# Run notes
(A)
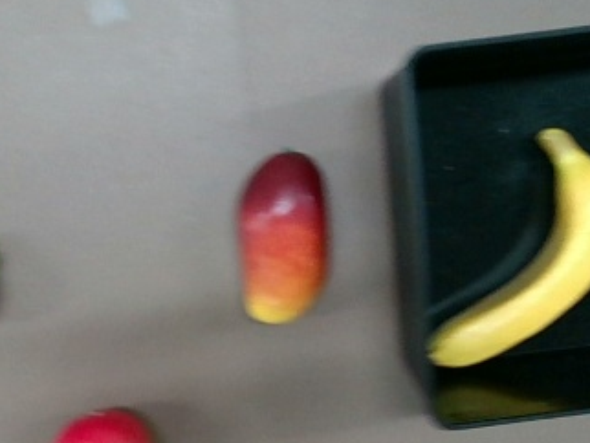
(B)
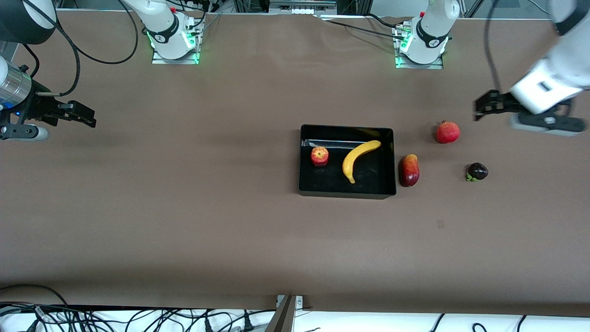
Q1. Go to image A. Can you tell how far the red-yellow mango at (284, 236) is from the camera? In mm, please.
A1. I'd say 484 millimetres.

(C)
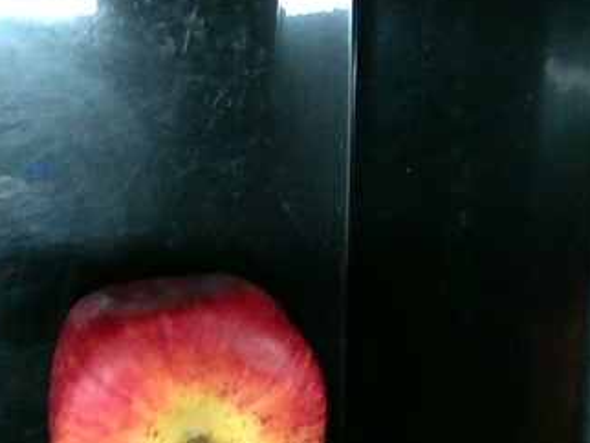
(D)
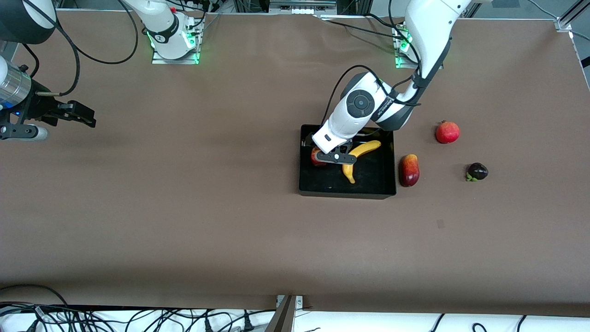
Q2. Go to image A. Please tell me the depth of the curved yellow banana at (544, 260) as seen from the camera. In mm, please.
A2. Around 550 millimetres.

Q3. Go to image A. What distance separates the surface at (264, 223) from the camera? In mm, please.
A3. The camera is 483 millimetres from the surface at (264, 223).

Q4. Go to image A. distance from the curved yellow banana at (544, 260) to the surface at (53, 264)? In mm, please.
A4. About 364 millimetres.

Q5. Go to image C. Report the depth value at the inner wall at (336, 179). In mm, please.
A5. It's roughly 221 millimetres from the lens.

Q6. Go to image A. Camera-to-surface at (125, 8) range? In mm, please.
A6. It's 503 millimetres away.

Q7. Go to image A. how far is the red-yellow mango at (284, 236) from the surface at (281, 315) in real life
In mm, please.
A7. It's about 61 millimetres.

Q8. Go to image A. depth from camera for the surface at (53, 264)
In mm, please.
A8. Approximately 516 millimetres.

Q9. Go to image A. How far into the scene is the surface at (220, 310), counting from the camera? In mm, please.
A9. Roughly 538 millimetres from the viewpoint.

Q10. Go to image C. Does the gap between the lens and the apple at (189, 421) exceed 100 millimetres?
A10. yes

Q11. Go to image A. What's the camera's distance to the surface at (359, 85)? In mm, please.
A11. Estimated at 533 millimetres.

